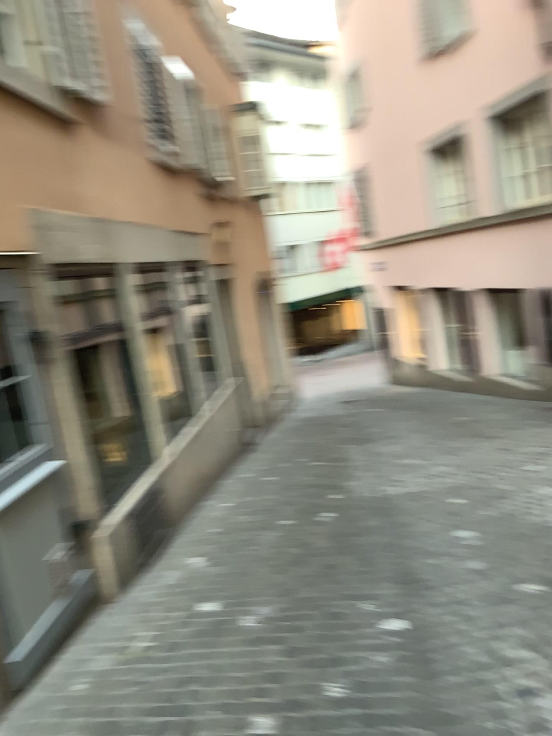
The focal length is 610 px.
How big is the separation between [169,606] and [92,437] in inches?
47.3

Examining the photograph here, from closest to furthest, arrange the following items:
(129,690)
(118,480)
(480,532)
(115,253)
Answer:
(129,690)
(480,532)
(118,480)
(115,253)

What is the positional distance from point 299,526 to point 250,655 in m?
1.83

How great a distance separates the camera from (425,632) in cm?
294

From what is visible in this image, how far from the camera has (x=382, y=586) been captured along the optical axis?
138 inches

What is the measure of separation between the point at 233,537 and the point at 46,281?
7.72 ft

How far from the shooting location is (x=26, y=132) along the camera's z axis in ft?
11.8

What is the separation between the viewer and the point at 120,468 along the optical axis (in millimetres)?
4488

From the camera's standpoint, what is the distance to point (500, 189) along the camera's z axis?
3.57 meters

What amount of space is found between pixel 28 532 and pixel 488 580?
2440 mm

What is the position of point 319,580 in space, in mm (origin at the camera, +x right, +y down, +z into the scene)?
(253, 1291, 3689)

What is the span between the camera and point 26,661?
2887 mm

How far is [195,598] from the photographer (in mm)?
3676

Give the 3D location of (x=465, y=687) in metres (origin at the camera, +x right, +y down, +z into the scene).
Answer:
(0.76, 1.30, 2.48)

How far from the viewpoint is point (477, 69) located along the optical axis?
146 inches

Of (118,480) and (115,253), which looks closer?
(118,480)

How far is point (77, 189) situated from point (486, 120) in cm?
266

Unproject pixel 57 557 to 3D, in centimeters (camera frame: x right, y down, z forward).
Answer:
(-117, 103, 328)

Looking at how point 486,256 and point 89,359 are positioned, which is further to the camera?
point 486,256

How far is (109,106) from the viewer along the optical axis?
4898mm

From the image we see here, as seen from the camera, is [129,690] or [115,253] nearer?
[129,690]

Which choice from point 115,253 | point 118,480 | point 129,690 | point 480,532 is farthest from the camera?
point 115,253

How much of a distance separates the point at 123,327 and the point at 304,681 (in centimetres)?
304
